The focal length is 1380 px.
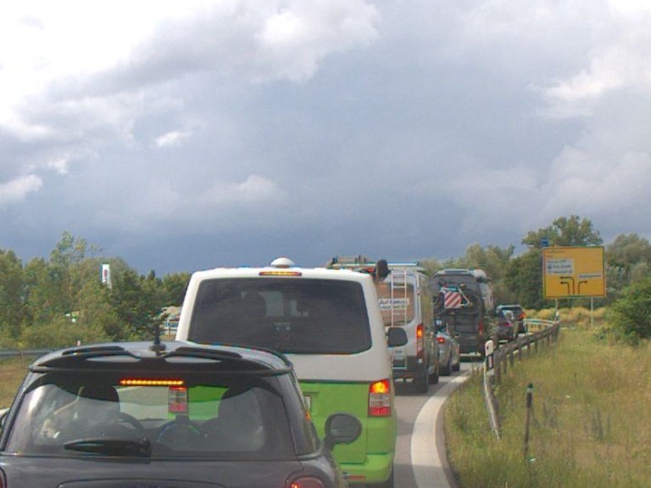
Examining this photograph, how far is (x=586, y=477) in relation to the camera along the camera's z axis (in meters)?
13.1

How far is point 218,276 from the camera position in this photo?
11.0 metres

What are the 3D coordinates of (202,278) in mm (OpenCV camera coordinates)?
(-979, 259, 11047)

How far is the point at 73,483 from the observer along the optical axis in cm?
515

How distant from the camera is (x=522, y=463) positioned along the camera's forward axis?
1367 cm

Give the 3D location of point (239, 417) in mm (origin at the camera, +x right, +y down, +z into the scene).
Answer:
(-330, 638, 5323)

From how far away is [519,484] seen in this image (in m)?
12.9

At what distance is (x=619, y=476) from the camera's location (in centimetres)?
1365

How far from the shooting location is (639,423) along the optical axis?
64.6 ft

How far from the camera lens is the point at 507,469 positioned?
13.4 m

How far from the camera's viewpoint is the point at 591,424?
21002 millimetres

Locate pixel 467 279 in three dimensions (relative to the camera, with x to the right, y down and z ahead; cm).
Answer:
(459, 110, 4546)
